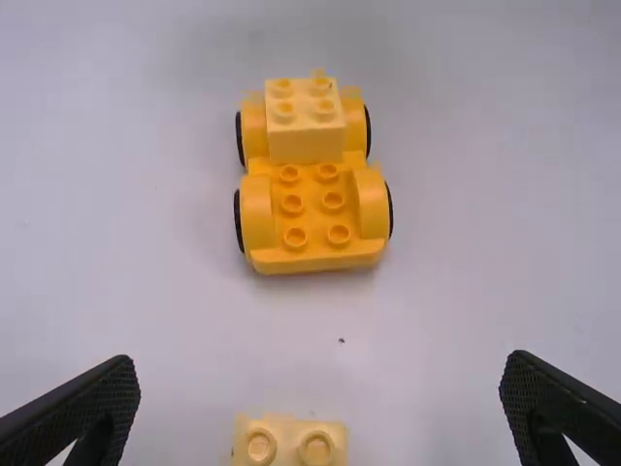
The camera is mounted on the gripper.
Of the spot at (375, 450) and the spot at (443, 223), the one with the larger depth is the spot at (443, 223).
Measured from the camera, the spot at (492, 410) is 13 centimeters away.
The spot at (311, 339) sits 14 centimeters from the camera.
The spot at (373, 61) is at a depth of 24 centimeters.
